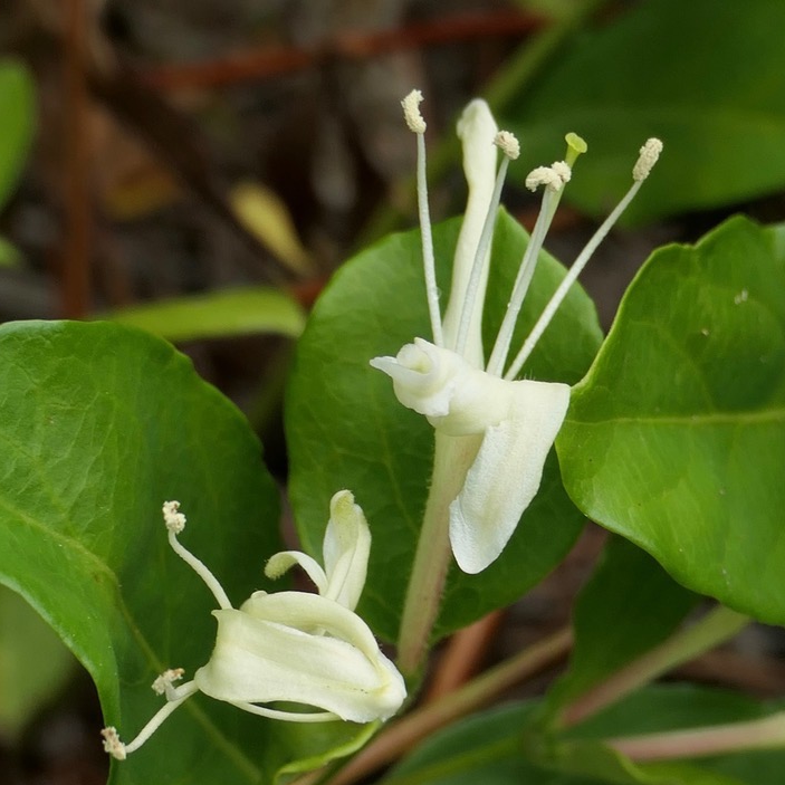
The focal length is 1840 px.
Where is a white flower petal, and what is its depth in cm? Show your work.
Position in the image: (471, 225)
Endpoints: (465, 359), (480, 99)
Size in the image = √((480 − 465)² + (359 − 99)²) = 260 px
Real size ≈ 1.8 cm
Depth = focal length × real size / size in the image = 1840 × 1.8 / 260 = 12.7 cm
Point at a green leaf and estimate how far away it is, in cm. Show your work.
Position in the image: (400, 438)
Endpoints: (417, 233), (440, 632)
Size in the image = √((440 − 417)² + (632 − 233)²) = 400 px
Real size ≈ 3.0 cm
Depth = focal length × real size / size in the image = 1840 × 3.0 / 400 = 13.8 cm
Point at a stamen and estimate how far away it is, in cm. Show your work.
Position in the image: (423, 209)
Endpoints: (412, 91), (439, 345)
Size in the image = √((439 − 412)² + (345 − 91)²) = 255 px
Real size ≈ 1.8 cm
Depth = focal length × real size / size in the image = 1840 × 1.8 / 255 = 13.0 cm
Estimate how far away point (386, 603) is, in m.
0.140
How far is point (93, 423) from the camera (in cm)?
12.5
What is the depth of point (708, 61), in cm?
20.0
